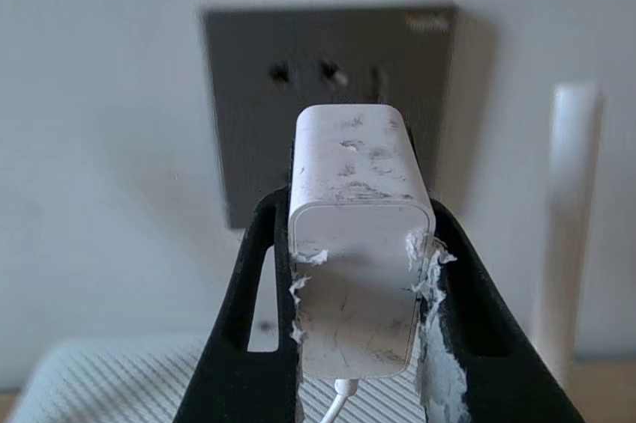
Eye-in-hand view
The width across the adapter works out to 0.028 metres.
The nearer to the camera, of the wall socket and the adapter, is the adapter.
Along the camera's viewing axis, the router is 0.237 metres out.
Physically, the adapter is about 0.068 metres in length.
